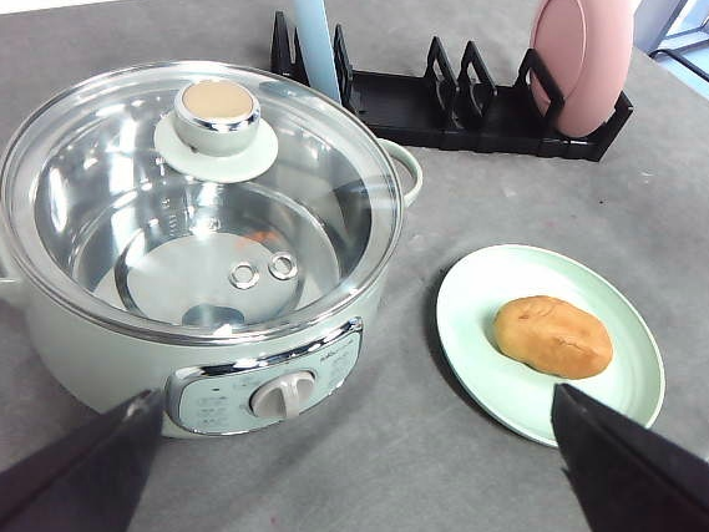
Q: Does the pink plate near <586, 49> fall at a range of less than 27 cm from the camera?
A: nope
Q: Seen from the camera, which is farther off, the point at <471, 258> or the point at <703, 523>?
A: the point at <471, 258>
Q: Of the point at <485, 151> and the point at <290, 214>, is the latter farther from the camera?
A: nope
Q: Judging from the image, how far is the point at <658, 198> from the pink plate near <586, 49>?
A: approximately 21.7 cm
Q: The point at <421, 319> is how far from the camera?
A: approximately 50.1 cm
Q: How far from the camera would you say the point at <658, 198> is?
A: approximately 68.8 cm
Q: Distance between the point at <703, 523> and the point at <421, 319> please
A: approximately 42.4 cm
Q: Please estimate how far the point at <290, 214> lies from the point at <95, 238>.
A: approximately 15.4 cm
